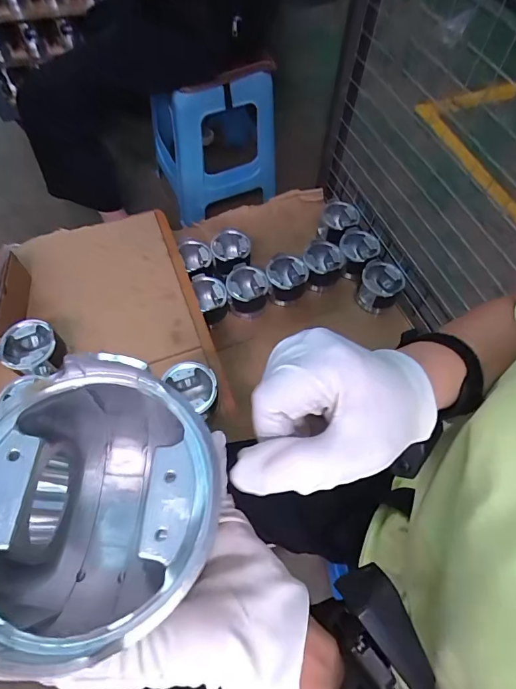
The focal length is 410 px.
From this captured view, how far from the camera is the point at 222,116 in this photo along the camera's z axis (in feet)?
3.586

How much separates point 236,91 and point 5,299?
2.498 feet

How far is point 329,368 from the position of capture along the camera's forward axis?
205 mm

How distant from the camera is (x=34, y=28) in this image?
3.809 ft

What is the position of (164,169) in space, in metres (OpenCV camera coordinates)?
(-0.292, -0.545, 1.245)

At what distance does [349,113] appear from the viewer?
0.936m

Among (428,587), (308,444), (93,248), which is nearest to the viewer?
(308,444)

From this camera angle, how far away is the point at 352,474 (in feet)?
0.664

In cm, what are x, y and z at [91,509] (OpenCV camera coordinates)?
(-8.1, 8.0, 19.8)

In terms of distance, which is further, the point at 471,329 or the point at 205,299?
the point at 205,299

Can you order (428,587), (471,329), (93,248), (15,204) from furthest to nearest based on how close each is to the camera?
(15,204) > (93,248) > (471,329) > (428,587)

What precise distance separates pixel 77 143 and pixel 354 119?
74.6cm

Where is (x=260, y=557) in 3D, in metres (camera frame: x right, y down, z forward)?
(0.001, 0.119, 0.230)

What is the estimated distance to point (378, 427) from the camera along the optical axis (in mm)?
212

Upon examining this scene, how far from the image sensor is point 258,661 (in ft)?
0.639

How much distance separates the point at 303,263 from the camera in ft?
3.097

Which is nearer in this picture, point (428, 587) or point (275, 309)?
point (428, 587)

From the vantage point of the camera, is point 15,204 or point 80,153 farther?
point 15,204

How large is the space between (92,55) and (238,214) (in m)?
0.695

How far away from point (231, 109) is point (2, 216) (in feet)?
3.204

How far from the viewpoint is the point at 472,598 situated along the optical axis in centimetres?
21.7

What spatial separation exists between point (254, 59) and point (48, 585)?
1.276 m

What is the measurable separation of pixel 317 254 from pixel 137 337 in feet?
1.525
